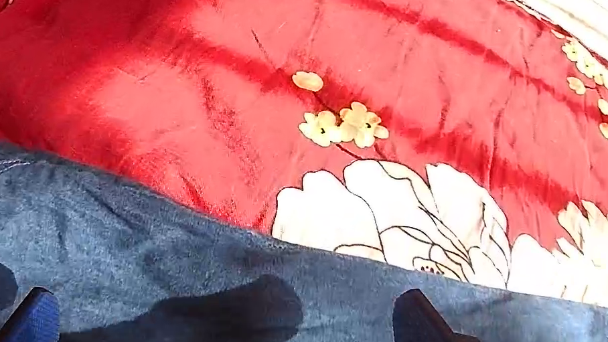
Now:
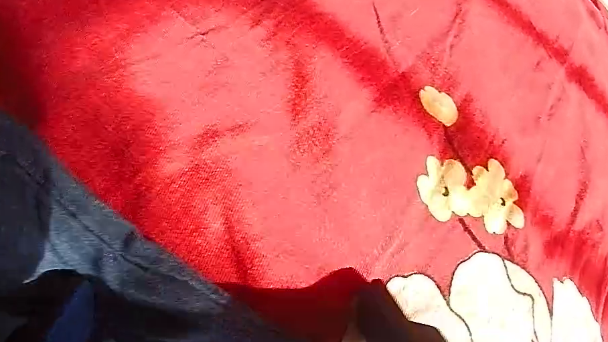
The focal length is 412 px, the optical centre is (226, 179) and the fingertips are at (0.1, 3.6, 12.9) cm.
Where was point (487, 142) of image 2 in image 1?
[348, 93]
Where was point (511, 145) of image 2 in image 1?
[370, 90]
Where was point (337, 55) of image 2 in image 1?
[229, 69]
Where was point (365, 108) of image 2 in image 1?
[254, 95]
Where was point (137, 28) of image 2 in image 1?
[98, 84]
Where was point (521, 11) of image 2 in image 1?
out of view
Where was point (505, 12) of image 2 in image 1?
[358, 1]
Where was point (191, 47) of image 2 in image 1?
[135, 88]
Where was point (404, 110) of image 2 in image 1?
[282, 89]
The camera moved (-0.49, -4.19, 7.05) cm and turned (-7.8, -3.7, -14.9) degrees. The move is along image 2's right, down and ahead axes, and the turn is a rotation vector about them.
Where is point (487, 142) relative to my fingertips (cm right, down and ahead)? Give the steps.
Match in image 1: (348, 93)
Lens distortion: too large to triangulate
Estimated depth ≈ 13.6 cm
Right of the camera ≈ 10.1 cm
Down from the camera ≈ -1.4 cm
Offset = (right, down, depth) − fingertips = (10.1, -1.4, 13.6) − (0.1, 3.6, 12.9) = (10.0, -5.0, 0.7) cm
Would the fingertips close on that exact spot? no
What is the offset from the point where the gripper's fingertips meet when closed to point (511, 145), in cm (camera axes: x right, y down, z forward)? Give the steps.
Match in image 1: (370, 90)
Lens distortion: too large to triangulate
Estimated depth ≈ 13.7 cm
Right of the camera ≈ 11.5 cm
Down from the camera ≈ -1.4 cm
Offset = (right, down, depth) − fingertips = (11.5, -1.4, 13.7) − (0.1, 3.6, 12.9) = (11.4, -5.0, 0.8) cm
Would the fingertips close on that exact spot? no
